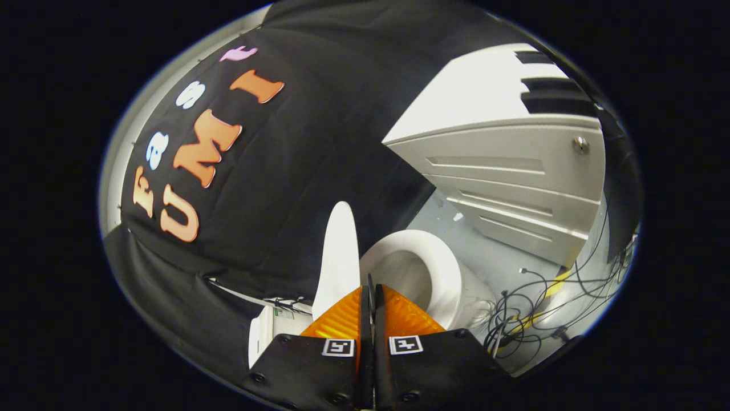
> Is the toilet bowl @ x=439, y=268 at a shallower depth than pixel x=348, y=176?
yes
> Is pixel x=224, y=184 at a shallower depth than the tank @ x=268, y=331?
no
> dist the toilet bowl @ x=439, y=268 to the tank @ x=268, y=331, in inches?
Somewhere around 20.8 in.
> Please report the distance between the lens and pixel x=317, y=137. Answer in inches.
The depth is 35.9 in.
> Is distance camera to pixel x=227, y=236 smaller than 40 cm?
no
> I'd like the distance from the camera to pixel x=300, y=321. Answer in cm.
The camera is 51.0 cm from pixel x=300, y=321.
